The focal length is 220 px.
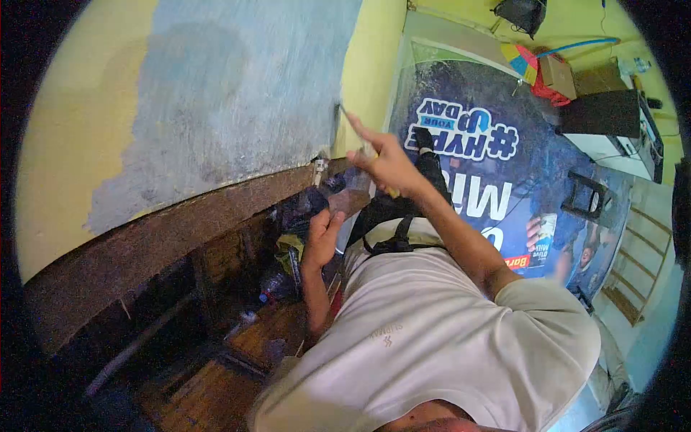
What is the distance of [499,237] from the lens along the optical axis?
4.816 feet

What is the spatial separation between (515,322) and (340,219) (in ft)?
1.075

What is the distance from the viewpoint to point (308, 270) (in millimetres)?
393

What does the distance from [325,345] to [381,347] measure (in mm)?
78

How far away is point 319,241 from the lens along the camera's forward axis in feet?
1.289

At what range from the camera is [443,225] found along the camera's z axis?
0.354 meters

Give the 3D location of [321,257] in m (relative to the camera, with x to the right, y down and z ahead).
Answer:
(-0.057, 0.079, 0.395)

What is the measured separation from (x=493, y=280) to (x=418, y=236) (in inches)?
7.23

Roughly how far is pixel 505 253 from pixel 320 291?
5.609 ft

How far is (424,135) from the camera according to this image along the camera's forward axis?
135.0 cm

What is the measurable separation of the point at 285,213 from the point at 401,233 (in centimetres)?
136.9

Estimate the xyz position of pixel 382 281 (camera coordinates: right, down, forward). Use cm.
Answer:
(4.5, 10.3, 32.9)

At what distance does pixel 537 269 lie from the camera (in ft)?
4.881

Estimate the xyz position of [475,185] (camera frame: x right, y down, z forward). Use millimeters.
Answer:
(857, -200, 1381)

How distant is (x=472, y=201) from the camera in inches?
56.13

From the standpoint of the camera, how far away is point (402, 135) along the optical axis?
1380 millimetres

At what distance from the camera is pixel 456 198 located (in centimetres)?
144.8
